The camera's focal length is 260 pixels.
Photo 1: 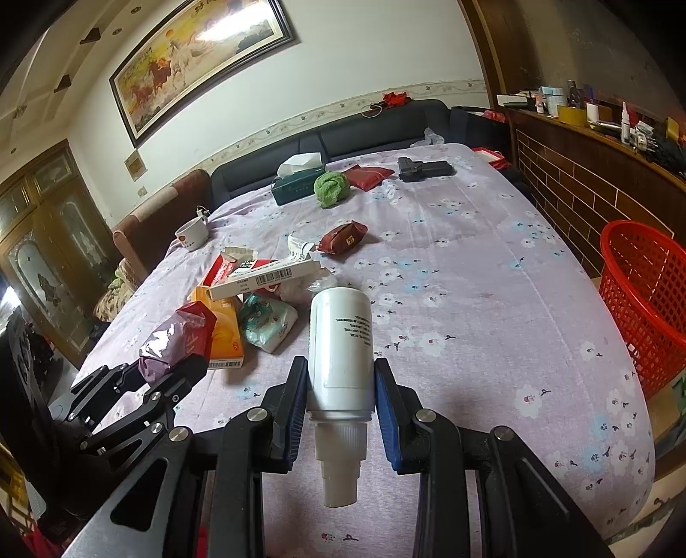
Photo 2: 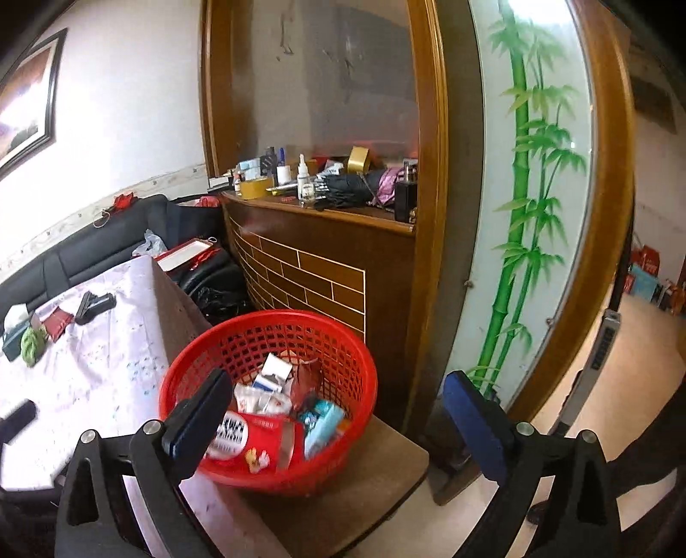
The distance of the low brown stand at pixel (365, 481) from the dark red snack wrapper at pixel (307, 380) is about one hundred fifty-nine millimetres.
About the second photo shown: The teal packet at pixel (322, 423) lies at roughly two hundred forty-three millimetres from the camera.
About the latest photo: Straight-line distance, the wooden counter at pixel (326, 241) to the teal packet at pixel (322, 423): three hundred eighty-eight millimetres.
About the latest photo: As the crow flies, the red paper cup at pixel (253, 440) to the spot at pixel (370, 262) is three hundred seventy-one millimetres.
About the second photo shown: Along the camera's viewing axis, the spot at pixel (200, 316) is eight hundred fifty-eight millimetres out.
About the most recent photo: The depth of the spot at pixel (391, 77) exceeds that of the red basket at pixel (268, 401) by one hundred thirty-eight millimetres.
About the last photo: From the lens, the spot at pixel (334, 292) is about six hundred ten millimetres away.
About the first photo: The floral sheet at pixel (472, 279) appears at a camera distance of two hundred forty-five millimetres.
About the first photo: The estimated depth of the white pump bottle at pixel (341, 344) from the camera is one hundred twelve millimetres.
